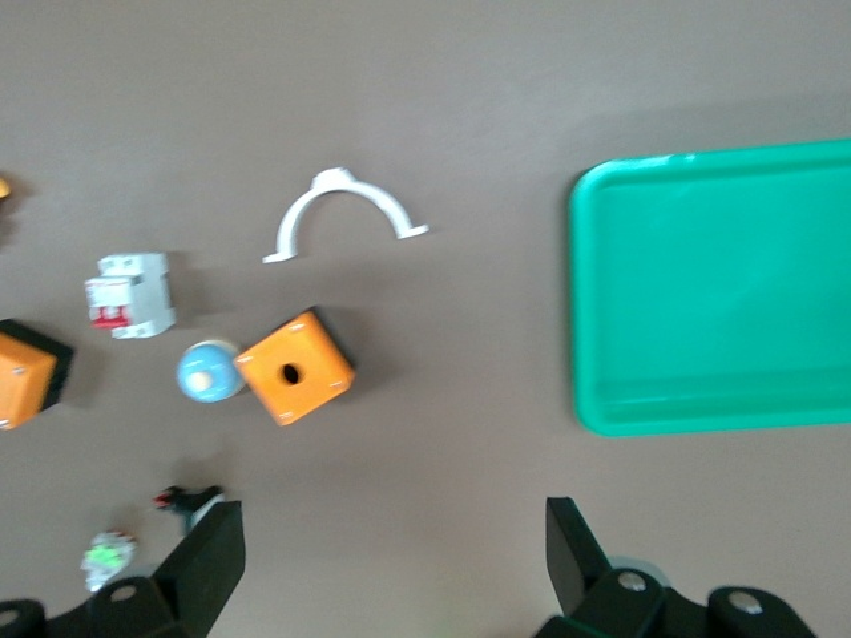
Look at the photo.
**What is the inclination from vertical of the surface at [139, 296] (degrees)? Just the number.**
3

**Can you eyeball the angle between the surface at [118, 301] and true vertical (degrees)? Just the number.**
88

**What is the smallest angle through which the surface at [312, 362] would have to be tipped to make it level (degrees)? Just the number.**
1

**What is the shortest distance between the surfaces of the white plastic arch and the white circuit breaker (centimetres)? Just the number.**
10.2

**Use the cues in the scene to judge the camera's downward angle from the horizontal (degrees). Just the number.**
75

